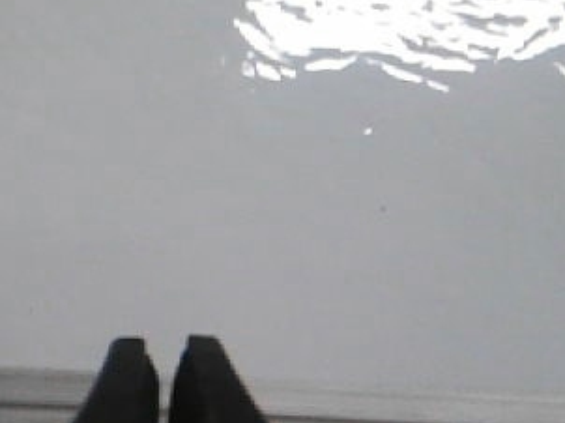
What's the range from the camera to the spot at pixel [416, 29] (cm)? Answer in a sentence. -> Seen from the camera, the spot at pixel [416, 29] lies at a depth of 29.7 centimetres.
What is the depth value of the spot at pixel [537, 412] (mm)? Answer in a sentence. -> Relative to the camera, the spot at pixel [537, 412] sits at a depth of 278 millimetres.
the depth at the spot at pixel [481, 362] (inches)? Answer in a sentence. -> In camera coordinates, the spot at pixel [481, 362] has a depth of 11.0 inches.
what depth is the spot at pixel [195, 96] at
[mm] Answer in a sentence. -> The spot at pixel [195, 96] lies at roughly 287 millimetres from the camera.
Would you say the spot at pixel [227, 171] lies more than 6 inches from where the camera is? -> Yes
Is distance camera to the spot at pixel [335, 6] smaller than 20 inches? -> Yes
